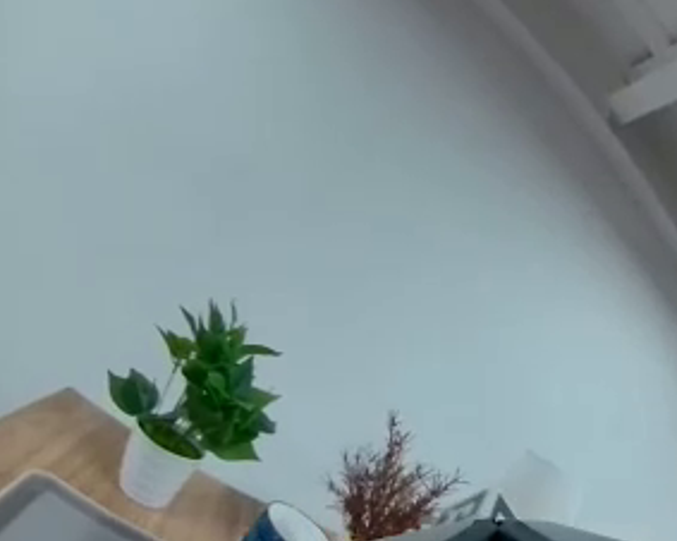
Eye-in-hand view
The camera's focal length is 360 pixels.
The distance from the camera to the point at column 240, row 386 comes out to 0.52 m.
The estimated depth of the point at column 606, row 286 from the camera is 1.31 m.
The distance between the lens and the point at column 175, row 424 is 0.50 m.
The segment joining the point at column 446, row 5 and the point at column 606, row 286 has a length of 1.46 m.
